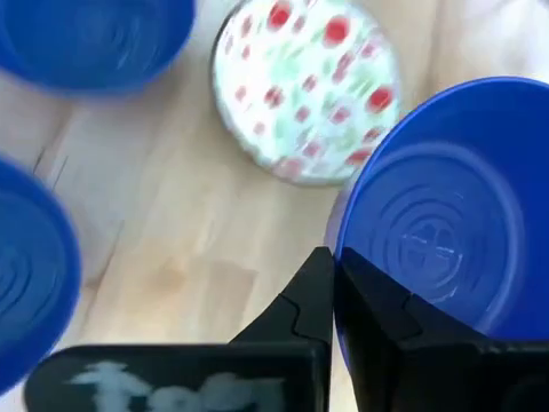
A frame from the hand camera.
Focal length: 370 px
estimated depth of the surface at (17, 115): 8.7 inches
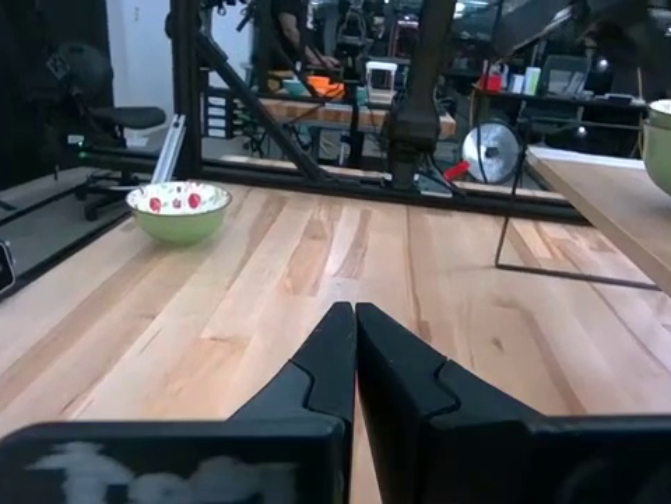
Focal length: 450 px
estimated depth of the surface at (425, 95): 26.2 inches
